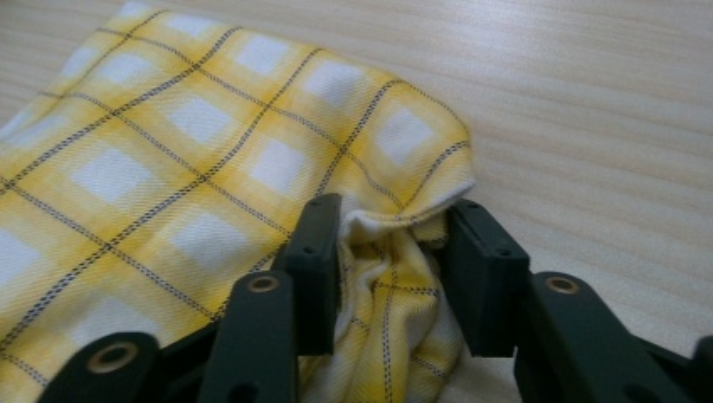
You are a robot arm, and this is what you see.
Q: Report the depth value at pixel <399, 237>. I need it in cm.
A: About 9.0 cm.
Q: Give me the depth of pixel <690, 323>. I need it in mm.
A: 96 mm, roughly.
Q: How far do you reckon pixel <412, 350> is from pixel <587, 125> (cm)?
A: Roughly 9.9 cm.
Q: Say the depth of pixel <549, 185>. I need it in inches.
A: 4.7 in or so.
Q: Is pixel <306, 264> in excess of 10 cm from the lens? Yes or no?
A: no
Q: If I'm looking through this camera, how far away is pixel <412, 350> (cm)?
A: Its depth is about 8.5 cm.
